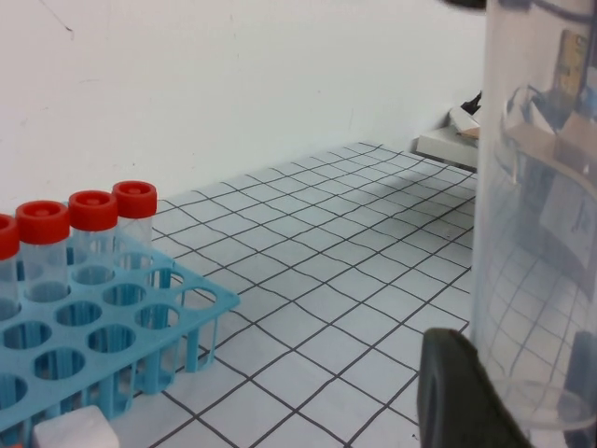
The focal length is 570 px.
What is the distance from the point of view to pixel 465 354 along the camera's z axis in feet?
0.325

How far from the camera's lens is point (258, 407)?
366 mm

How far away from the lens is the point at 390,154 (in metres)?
1.056

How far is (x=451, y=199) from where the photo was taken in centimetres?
86.0

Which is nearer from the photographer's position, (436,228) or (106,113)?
(106,113)

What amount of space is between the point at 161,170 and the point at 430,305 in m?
0.302

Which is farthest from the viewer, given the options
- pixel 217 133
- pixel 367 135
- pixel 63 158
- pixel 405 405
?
pixel 367 135

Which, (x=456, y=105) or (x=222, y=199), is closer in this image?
(x=222, y=199)

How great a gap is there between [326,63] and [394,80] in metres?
0.196

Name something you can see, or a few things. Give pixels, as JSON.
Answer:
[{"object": "clear test tube", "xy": [536, 234]}]

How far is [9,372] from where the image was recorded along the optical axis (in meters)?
0.279

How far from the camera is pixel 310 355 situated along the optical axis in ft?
1.406

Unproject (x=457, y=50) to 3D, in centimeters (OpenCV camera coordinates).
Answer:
(28.7, -32.5, 105.3)

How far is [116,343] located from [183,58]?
1.079 feet

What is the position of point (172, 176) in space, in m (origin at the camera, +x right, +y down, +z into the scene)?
(-0.138, -0.054, 0.604)

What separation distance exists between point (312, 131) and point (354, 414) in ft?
1.596

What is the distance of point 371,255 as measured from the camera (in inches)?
24.40

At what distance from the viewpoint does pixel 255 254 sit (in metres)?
0.576
